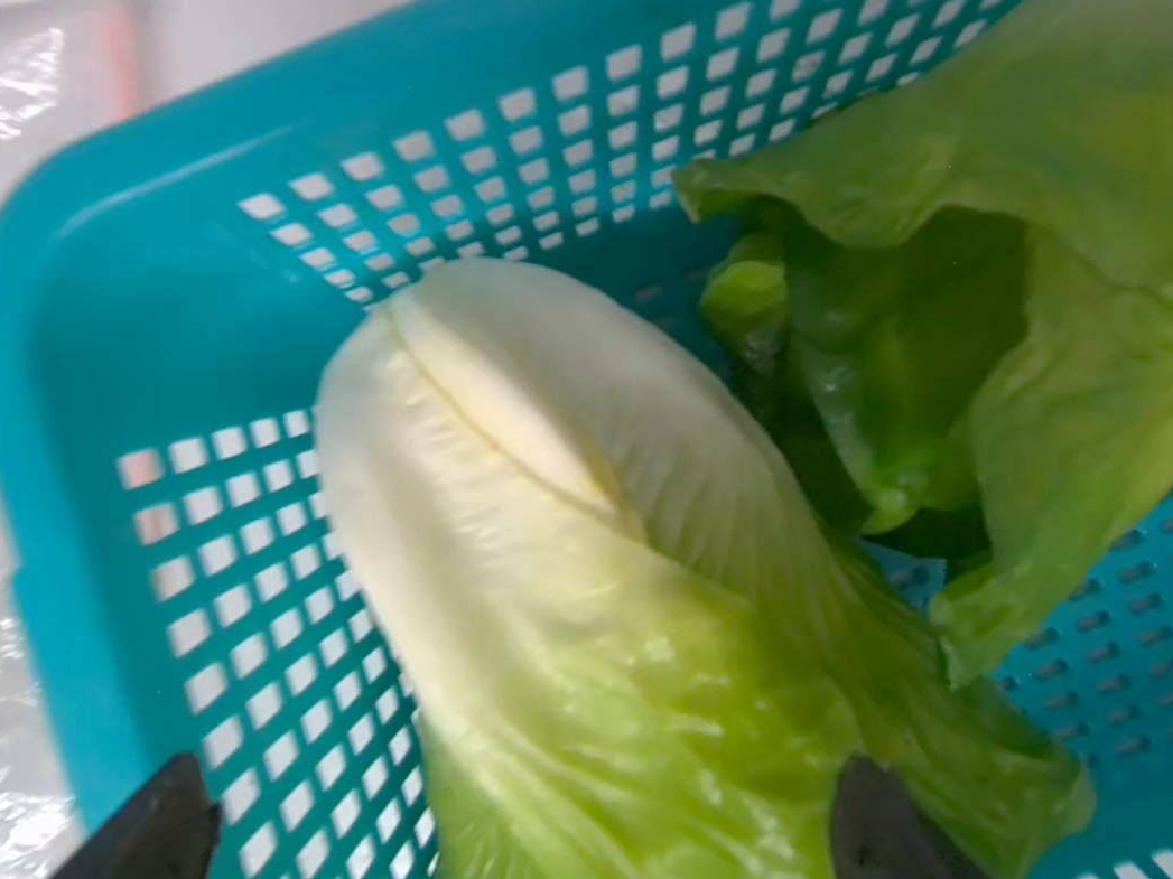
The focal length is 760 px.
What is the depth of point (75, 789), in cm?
13.2
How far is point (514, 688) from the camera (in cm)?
14.5
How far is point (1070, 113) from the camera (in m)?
0.120
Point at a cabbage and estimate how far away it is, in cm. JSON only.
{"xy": [650, 653], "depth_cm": 13.8}
